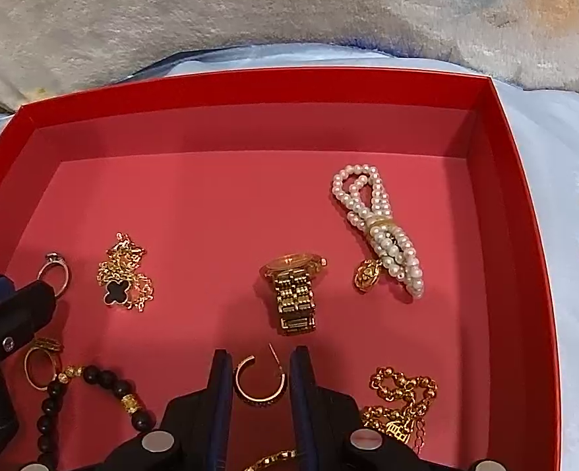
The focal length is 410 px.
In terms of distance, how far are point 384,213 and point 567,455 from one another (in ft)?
0.401

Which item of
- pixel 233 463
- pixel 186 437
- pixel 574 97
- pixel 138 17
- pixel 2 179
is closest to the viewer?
pixel 186 437

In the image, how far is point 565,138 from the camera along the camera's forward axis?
183 mm

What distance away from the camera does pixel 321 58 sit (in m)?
0.247

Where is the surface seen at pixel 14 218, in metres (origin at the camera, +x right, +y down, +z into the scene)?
(-0.153, -0.012, 0.190)

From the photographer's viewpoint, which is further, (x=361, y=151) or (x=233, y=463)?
(x=361, y=151)

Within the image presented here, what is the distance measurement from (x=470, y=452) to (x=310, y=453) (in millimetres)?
76

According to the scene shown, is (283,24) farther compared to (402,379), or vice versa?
(283,24)

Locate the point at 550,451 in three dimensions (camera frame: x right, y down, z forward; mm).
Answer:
(65, 51, 74)

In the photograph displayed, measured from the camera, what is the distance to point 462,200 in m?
0.171

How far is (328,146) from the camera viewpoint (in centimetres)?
19.5

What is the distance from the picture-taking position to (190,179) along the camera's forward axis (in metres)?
0.199

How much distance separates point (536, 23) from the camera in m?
0.189

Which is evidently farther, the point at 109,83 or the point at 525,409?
the point at 109,83

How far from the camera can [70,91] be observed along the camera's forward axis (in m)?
0.315

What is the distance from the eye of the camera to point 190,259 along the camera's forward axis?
0.173m

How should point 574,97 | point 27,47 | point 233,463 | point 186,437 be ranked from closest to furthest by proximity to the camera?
point 186,437 → point 233,463 → point 574,97 → point 27,47

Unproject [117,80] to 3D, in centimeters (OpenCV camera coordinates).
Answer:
(-14.4, -13.5, 30.8)

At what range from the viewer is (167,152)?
0.696 ft

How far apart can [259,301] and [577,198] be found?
0.510 feet

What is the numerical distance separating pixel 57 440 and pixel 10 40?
12.66 inches

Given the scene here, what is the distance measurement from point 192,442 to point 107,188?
0.166m

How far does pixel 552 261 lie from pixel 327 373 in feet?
0.346
